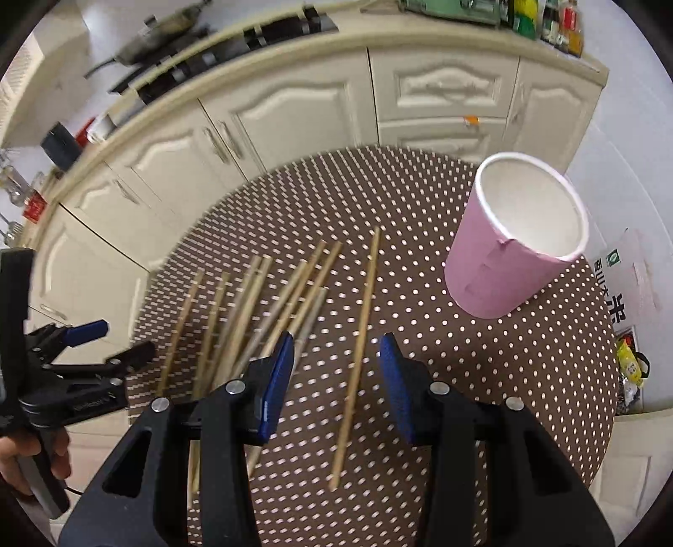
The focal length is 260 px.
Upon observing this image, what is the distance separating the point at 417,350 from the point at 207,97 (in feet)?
2.121

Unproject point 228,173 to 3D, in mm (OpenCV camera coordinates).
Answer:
(-316, -298, 680)

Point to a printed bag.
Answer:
[621,290]

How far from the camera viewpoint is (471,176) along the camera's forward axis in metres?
0.254

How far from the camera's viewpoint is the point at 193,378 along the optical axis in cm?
21.5

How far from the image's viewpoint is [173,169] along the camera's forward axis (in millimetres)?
617

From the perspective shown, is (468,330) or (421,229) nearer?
(468,330)

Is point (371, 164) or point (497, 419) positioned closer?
point (497, 419)

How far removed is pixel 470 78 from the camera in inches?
17.13

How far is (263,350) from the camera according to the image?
0.212m

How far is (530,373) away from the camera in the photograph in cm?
16.1

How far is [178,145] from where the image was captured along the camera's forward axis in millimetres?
547

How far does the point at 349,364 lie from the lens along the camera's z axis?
0.650 feet

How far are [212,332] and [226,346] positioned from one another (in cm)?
2.5

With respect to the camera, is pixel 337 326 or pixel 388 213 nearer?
pixel 337 326

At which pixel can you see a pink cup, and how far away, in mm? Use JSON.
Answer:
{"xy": [513, 240], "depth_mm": 103}

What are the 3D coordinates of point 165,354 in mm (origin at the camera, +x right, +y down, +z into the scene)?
(-186, 88, 231)

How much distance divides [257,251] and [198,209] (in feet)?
2.285

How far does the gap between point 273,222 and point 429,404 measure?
24.5 cm
